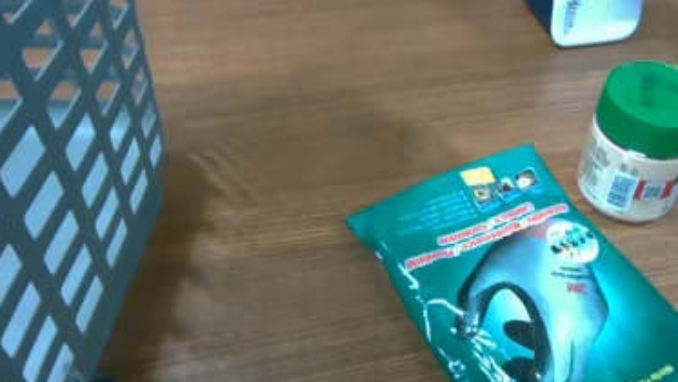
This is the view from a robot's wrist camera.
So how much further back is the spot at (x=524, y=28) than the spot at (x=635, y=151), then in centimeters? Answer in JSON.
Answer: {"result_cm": 20.9}
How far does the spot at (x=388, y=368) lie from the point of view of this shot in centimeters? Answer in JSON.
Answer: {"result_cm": 30.7}
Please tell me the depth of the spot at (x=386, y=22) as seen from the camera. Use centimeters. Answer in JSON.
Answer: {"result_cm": 54.7}
